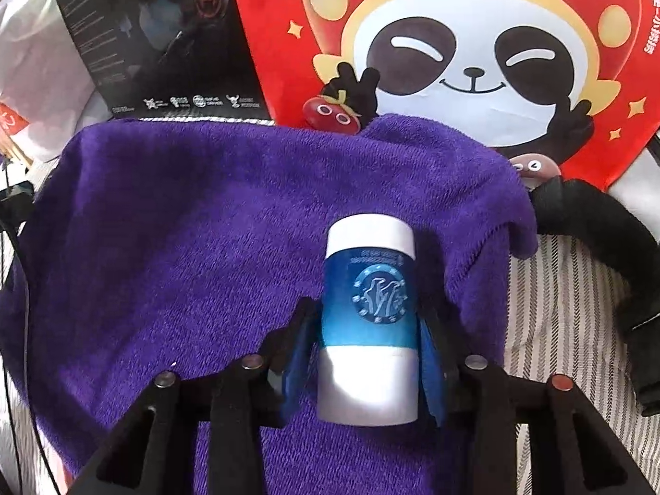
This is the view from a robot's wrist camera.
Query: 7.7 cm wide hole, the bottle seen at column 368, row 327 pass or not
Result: yep
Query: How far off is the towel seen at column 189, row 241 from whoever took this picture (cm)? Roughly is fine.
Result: about 14 cm
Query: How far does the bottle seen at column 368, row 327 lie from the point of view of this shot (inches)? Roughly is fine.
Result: about 3 in
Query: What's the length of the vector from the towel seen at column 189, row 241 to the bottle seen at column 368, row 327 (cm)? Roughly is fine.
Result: about 11 cm
